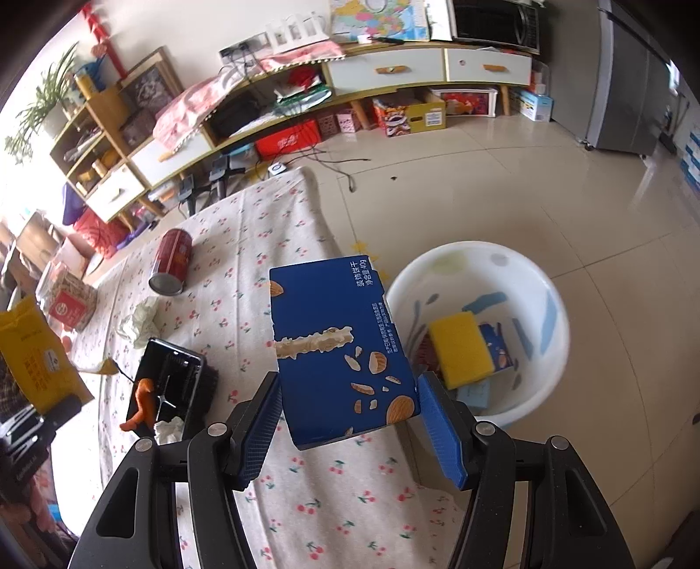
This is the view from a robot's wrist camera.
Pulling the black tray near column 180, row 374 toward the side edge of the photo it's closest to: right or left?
Left.
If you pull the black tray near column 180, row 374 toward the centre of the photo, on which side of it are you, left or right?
Right.
